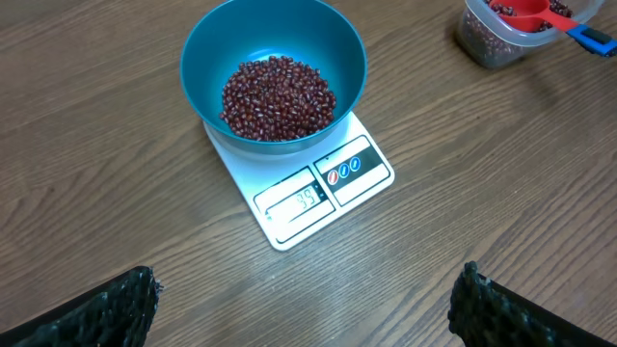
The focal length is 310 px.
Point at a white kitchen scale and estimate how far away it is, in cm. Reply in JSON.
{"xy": [303, 187], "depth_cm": 32.7}
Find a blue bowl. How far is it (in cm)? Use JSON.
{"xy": [249, 30], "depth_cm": 33.3}
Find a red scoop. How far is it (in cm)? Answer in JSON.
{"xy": [538, 14], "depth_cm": 35.9}
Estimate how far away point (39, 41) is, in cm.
40.6
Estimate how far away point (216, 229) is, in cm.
32.8
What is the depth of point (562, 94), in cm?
40.6
